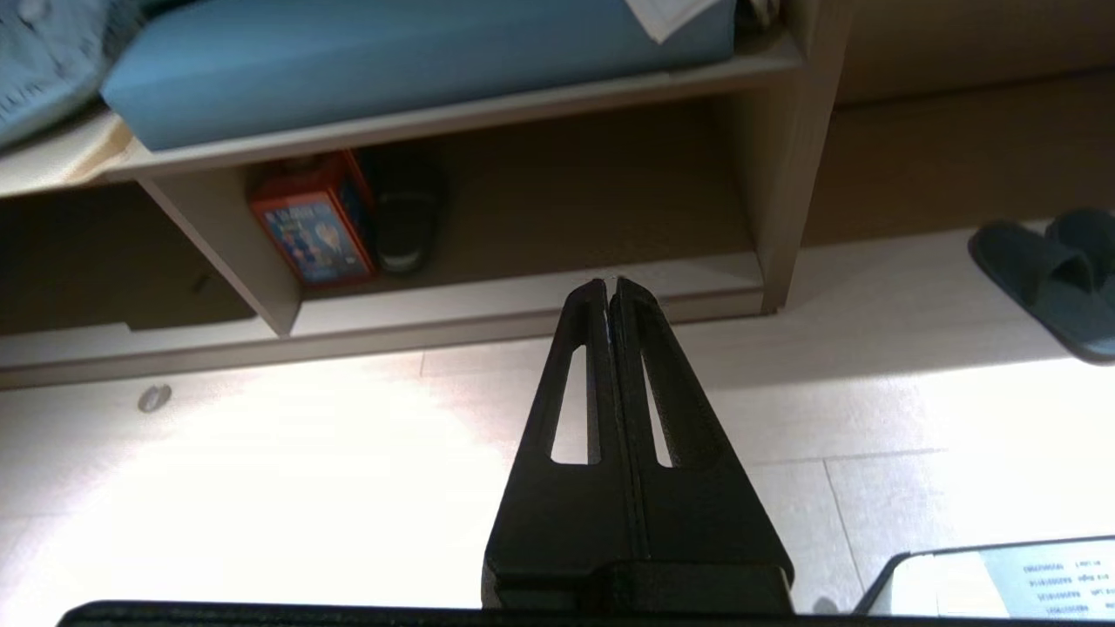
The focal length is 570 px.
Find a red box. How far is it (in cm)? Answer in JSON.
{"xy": [311, 210], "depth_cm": 88.9}
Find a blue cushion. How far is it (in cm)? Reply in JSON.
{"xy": [238, 68], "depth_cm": 62.6}
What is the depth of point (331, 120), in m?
0.67
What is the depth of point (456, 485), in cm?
82.3
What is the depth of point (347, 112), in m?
0.66
